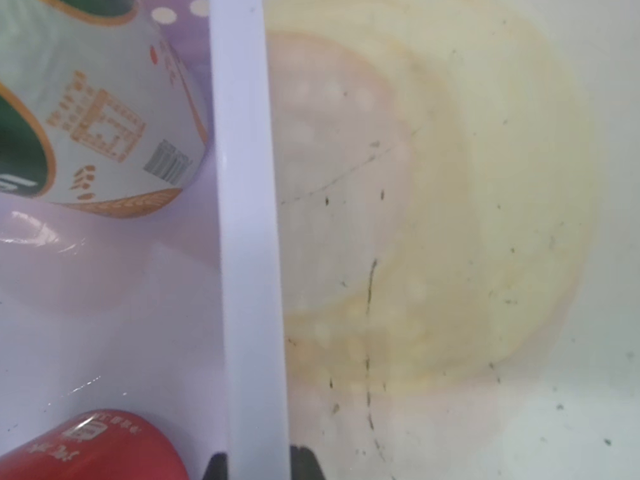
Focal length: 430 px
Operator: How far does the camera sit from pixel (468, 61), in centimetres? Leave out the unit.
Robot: 16.4
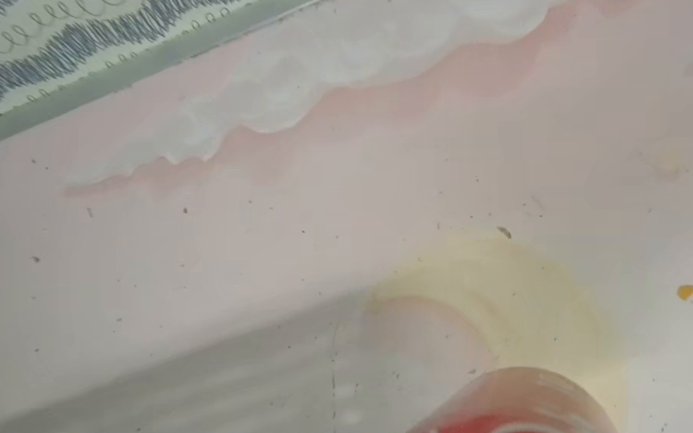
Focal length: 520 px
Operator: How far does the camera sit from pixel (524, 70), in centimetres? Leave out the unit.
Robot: 28.8
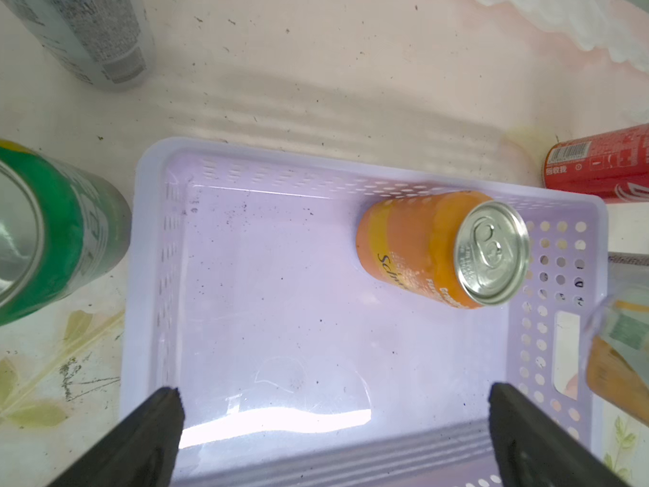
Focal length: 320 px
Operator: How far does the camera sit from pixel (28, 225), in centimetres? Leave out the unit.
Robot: 11.1
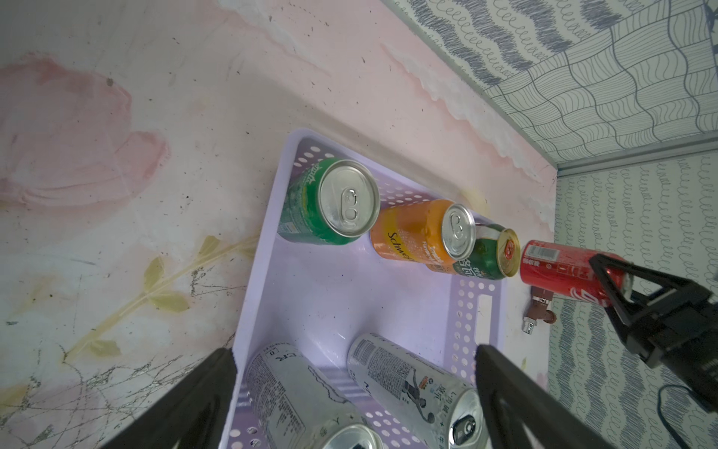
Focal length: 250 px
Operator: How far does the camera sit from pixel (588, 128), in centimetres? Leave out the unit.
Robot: 57.8
